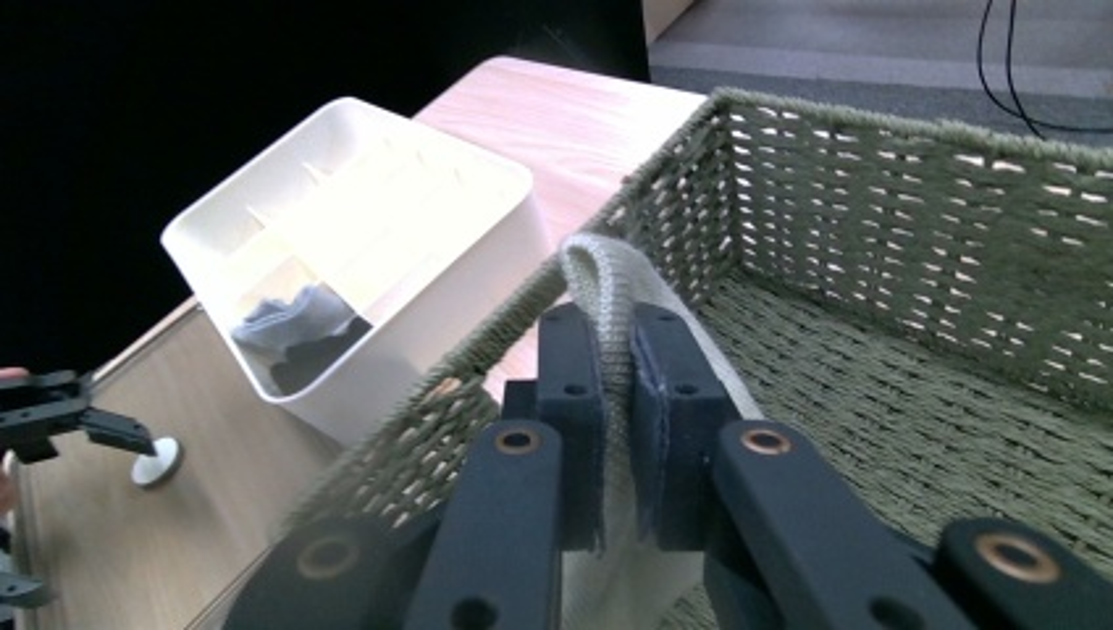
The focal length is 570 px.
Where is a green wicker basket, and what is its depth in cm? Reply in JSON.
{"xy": [878, 248], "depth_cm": 25.9}
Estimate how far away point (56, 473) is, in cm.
43.6
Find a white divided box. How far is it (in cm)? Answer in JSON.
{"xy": [350, 187], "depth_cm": 49.5}
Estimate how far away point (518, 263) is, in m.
0.353
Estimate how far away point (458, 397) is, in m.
0.220
